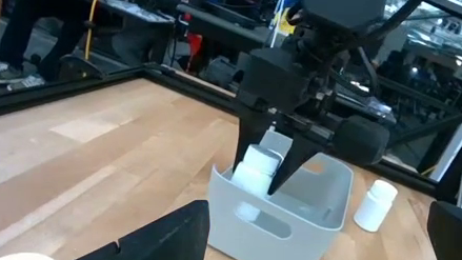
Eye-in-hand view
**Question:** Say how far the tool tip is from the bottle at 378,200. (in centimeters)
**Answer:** 42.4

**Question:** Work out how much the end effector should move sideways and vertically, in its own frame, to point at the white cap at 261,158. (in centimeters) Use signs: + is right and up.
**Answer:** [-2.9, -6.4]

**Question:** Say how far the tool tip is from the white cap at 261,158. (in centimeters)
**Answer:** 23.4

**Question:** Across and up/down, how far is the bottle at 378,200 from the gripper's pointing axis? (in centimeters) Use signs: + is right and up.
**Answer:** [13.5, -18.1]

